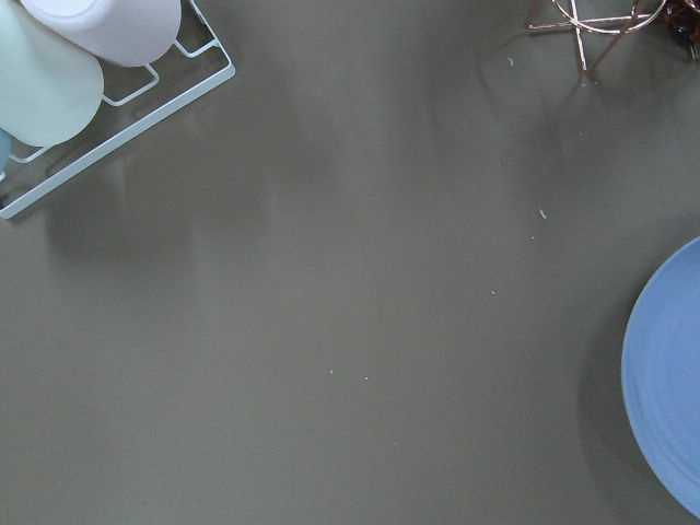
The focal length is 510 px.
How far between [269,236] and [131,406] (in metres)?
0.170

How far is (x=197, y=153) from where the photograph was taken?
16.49 inches

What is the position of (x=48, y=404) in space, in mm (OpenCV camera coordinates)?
(-238, 109, 400)

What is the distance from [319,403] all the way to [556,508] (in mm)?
188

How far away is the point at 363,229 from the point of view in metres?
0.403

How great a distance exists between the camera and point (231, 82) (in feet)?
1.394

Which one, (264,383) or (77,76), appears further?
(264,383)

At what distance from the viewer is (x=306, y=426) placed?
38.6cm

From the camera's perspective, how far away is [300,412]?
1.273ft

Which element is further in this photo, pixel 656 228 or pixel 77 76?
pixel 656 228

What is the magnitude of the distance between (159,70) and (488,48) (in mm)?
274

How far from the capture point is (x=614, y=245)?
0.390 m

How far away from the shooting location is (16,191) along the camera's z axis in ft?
1.387

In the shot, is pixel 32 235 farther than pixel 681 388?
Yes

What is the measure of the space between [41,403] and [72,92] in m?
0.243

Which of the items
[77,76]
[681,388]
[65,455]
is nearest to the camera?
[77,76]

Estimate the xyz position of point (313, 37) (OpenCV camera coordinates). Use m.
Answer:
(-0.031, -0.191, 0.426)

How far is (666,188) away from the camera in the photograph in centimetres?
39.3

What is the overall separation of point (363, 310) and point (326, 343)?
1.53 inches

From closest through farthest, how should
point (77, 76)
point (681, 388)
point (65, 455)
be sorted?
point (77, 76) < point (681, 388) < point (65, 455)

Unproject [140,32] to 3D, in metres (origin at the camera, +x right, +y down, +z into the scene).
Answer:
(-0.130, -0.145, 0.315)

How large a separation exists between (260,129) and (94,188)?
0.479 feet

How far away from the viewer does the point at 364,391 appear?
38.7 cm
